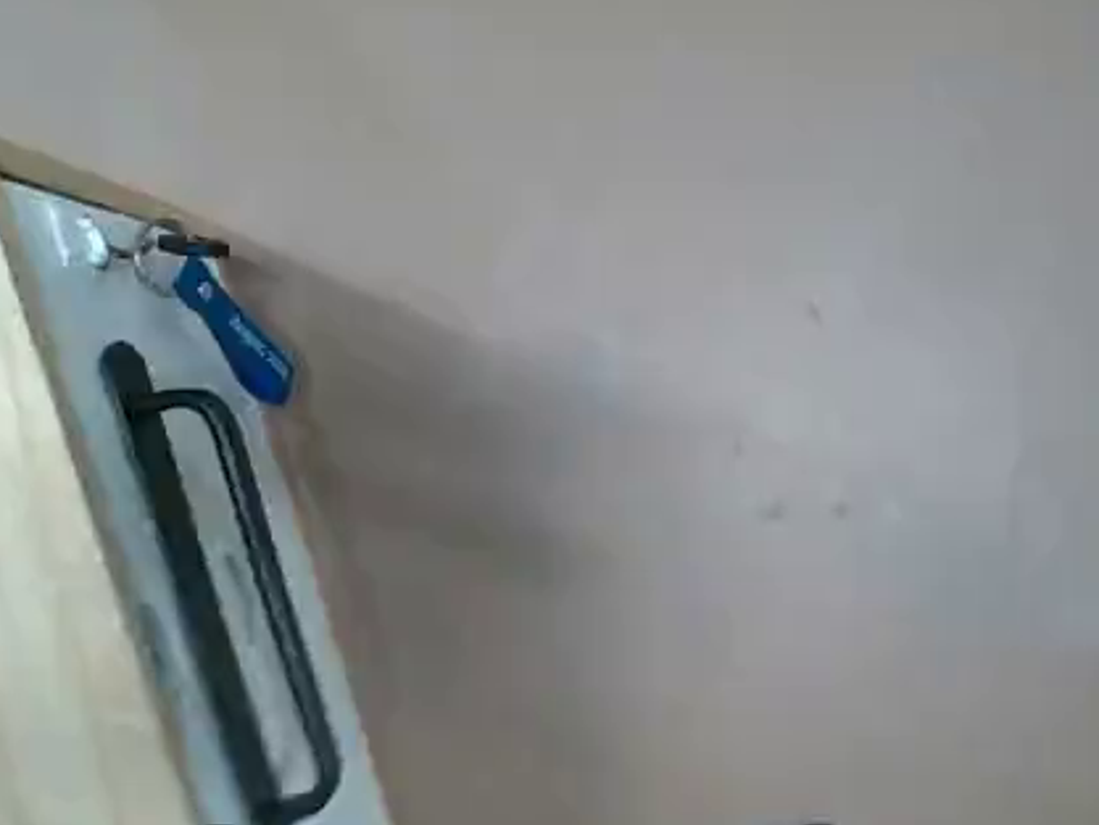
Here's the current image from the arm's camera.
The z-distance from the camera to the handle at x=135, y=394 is 36.2 centimeters.
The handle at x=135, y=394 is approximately 3.7 centimeters in width.
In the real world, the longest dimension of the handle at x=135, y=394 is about 16.7 centimeters.
